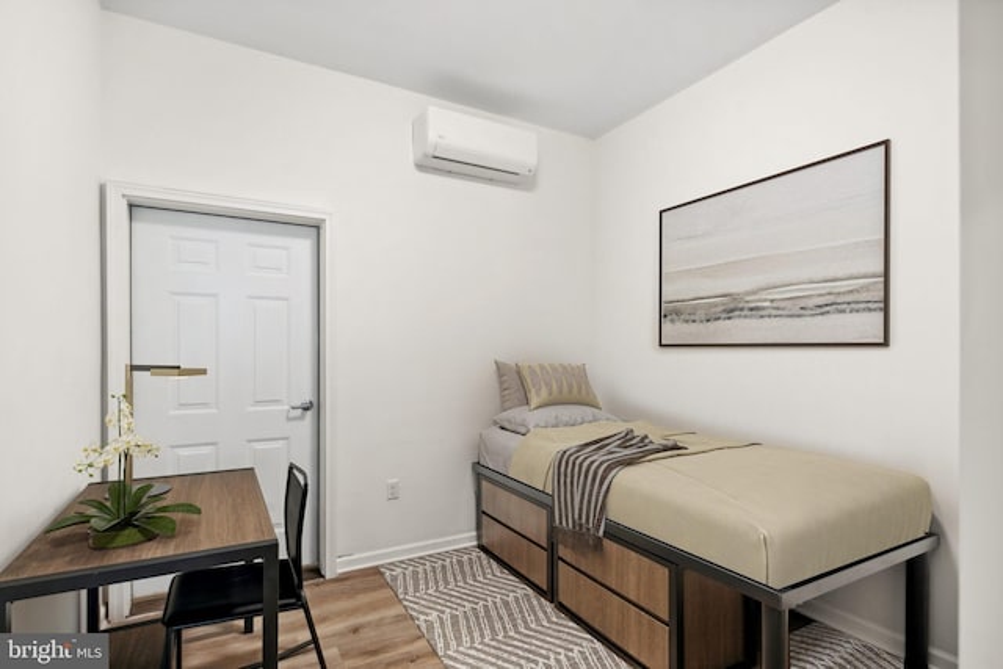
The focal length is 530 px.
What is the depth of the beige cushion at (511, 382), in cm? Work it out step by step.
Opposite edges: (500, 360), (506, 410)
Actual span ≈ 31.6 cm
Apparent span = √((506 − 500)² + (410 − 360)²) = 50 px
Distance = focal length × actual span ÷ apparent span = 530 × 31.6 ÷ 50 = 335.0 cm
